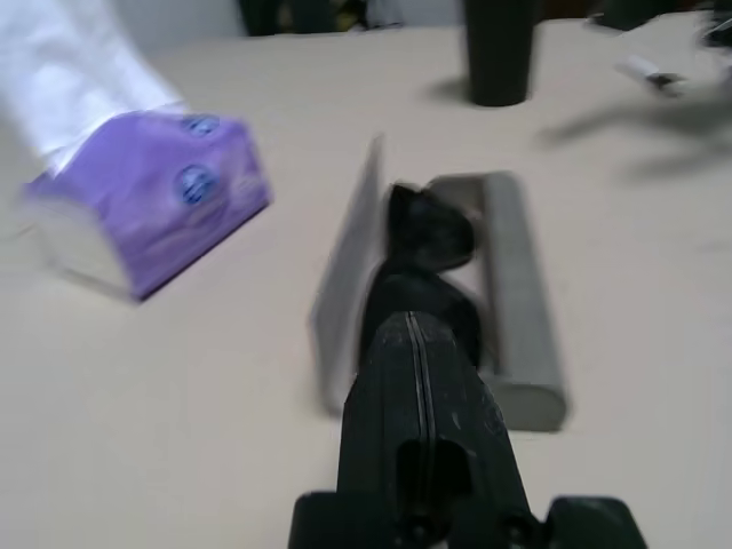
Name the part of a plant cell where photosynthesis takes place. The chloroplast
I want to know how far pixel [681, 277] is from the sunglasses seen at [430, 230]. 0.117 meters
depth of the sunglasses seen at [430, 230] 0.238 meters
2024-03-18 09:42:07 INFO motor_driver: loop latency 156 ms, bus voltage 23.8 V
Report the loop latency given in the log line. The loop latency is 156 ms.
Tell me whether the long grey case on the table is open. Yes, it's open.
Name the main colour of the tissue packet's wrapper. The wrapper is mainly purple.
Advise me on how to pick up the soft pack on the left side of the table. Grip it gently around its sides so that you don't crush it or tear the white sheet sticking out.
